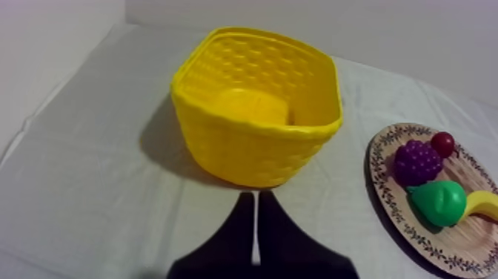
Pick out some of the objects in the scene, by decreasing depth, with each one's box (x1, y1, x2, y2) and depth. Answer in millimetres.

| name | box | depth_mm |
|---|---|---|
| yellow plastic basket | [171, 27, 342, 188] | 464 |
| red toy cherry | [431, 132, 455, 158] | 437 |
| purple toy grapes | [394, 140, 442, 186] | 371 |
| yellow toy banana | [459, 191, 498, 221] | 345 |
| green toy pear | [407, 181, 467, 226] | 317 |
| round patterned plate | [368, 124, 498, 278] | 317 |

